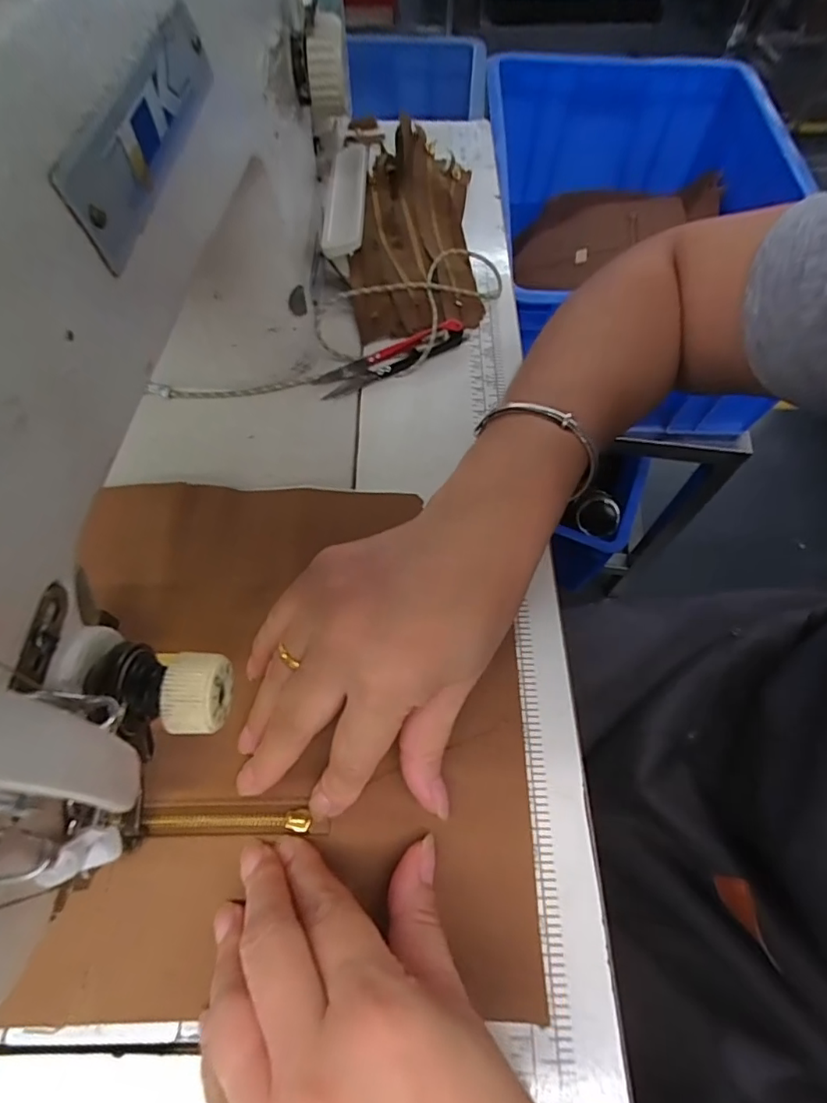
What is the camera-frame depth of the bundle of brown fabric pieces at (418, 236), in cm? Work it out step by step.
Opposite edges: (402, 116), (424, 329)
True size across the view ~ 16.9 cm
Size in the image = sqrt((424 - 402)**2 + (329 - 116)**2) = 214 px
Focal length ~ 530 px
Distance from the camera = focal length * true size / size in the image = 530 * 16.9 / 214 = 41.9 cm
